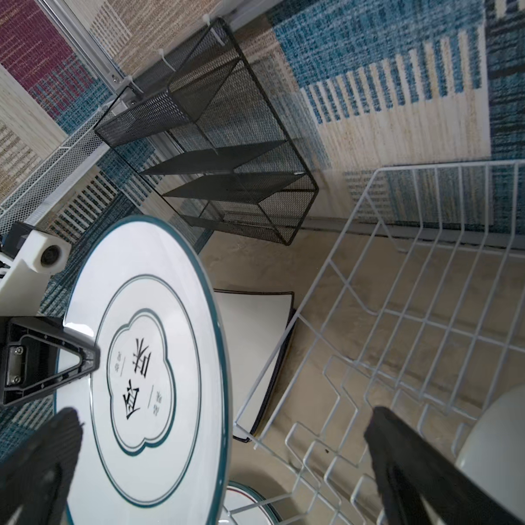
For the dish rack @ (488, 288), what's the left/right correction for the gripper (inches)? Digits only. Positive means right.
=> 13.0
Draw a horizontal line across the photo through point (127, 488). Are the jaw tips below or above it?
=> above
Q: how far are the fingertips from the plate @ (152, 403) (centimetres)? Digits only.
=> 10.4
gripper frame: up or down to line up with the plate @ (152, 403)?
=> down
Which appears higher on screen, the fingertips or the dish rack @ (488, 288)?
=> the dish rack @ (488, 288)
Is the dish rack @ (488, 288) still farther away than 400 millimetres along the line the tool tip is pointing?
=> no
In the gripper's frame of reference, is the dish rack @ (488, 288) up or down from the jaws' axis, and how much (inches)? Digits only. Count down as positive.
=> 4.3
